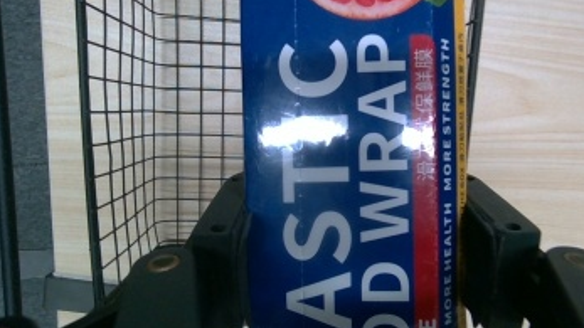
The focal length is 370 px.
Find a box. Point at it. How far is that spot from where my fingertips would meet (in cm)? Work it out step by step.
Where the fingertips would meet: at (346, 197), depth ≈ 11.4 cm
Box: at (352, 36), depth ≈ 7.7 cm
Ahead = object depth − fingertip depth = 7.7 − 11.4 = -3.7 cm
Right of the fingertips ≈ -0.2 cm
Down from the fingertips ≈ -3.6 cm
Straight-line distance = √(ahead² + right² + down²) = √((-3.7)² + (-0.2)² + (-3.6)²) = 5.2 cm
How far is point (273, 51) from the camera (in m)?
0.078
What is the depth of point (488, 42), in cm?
21.9
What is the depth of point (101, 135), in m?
0.210
